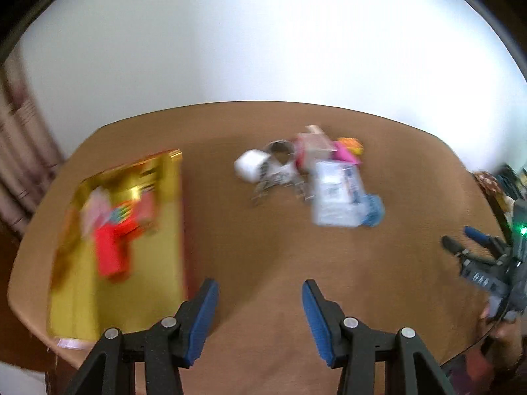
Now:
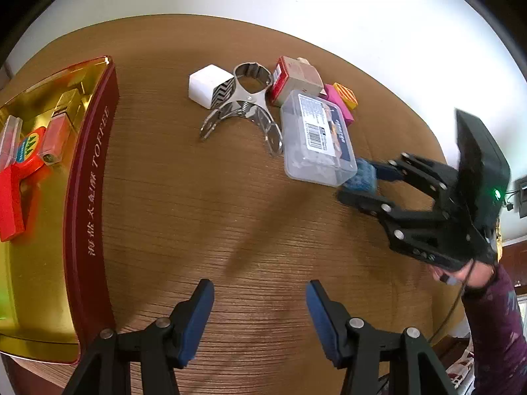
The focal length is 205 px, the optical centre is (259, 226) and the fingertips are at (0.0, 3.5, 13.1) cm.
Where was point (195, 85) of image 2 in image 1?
[242, 167]
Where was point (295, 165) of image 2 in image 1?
[320, 215]
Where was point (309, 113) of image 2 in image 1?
[326, 173]
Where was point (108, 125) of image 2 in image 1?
[186, 199]
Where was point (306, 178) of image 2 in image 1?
[330, 223]
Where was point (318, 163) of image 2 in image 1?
[338, 211]
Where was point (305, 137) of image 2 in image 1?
[327, 193]
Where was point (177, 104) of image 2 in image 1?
[231, 182]
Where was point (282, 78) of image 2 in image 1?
[303, 151]
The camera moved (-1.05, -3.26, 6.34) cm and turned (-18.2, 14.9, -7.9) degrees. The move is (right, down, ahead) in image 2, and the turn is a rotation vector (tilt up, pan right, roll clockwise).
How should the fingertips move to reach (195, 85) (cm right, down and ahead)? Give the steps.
In image 1: (242, 167)
Lens distortion: too large to triangulate
Depth ≈ 14.3 cm
Right of the camera ≈ -5.6 cm
Down from the camera ≈ -12.5 cm
From the fingertips = (right, down, depth) − fingertips = (-5.6, -12.5, 14.3) − (0.0, 3.5, 13.1) = (-5.6, -16.0, 1.2) cm
If I closed now, would that point be between the fingertips? no
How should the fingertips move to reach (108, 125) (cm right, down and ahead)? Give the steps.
In image 1: (186, 199)
Lens distortion: too large to triangulate
Depth ≈ 12.3 cm
Right of the camera ≈ -12.9 cm
Down from the camera ≈ -8.7 cm
From the fingertips = (right, down, depth) − fingertips = (-12.9, -8.7, 12.3) − (0.0, 3.5, 13.1) = (-12.9, -12.2, -0.8) cm
If I closed now, would that point be between the fingertips? no
